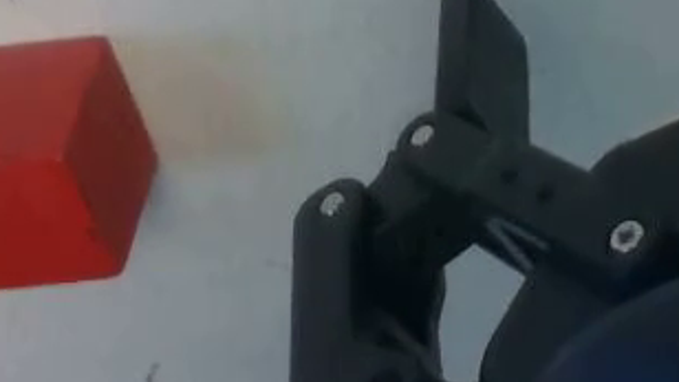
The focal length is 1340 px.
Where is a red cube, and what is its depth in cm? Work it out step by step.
Pixel: (18, 164)
Edges: (5, 48), (32, 282)
Span in pixels = √((32 - 5)² + (282 - 48)²) = 236 px
Physical span ≈ 6.6 cm
Distance = focal length · physical span / span in pixels = 1340 · 6.6 / 236 = 37.5 cm
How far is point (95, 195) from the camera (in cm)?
36.4
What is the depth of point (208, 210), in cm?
43.1
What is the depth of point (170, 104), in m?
0.401
